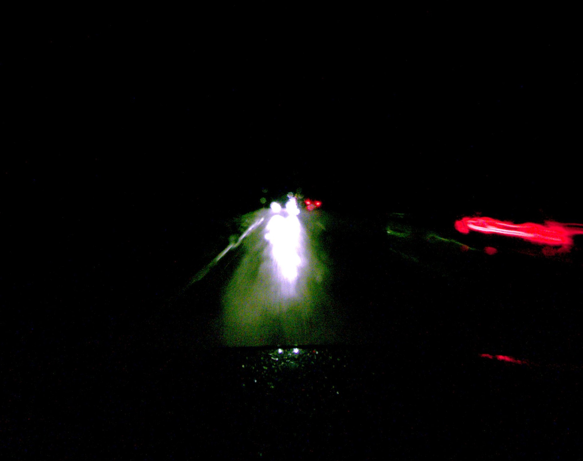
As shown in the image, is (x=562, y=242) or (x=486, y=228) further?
(x=486, y=228)

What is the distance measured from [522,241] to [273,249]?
6.80 m

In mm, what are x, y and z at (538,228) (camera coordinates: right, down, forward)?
(2982, -36, 3587)

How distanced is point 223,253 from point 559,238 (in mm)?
7039

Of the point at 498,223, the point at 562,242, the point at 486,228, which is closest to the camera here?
the point at 562,242

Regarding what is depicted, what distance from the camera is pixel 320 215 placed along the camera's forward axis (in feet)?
87.2

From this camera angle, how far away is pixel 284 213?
28.4 metres

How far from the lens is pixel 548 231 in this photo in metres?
3.41

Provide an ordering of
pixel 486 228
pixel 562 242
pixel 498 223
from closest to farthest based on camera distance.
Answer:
1. pixel 562 242
2. pixel 498 223
3. pixel 486 228

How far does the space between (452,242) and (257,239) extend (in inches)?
314

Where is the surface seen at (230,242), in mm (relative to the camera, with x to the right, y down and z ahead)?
(-2177, 431, 9955)

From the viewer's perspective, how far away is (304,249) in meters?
9.37

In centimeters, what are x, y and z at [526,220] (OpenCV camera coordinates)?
(312, -14, 393)

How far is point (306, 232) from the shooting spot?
14.0 metres

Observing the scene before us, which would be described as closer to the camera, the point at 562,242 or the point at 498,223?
the point at 562,242

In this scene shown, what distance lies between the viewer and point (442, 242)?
5.48 meters

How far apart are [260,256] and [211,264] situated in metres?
1.88

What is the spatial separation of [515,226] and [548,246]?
610 mm

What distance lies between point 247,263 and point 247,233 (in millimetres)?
5818

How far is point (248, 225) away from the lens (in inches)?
621

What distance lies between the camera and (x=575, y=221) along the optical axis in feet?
10.4

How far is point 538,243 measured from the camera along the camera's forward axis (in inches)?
142
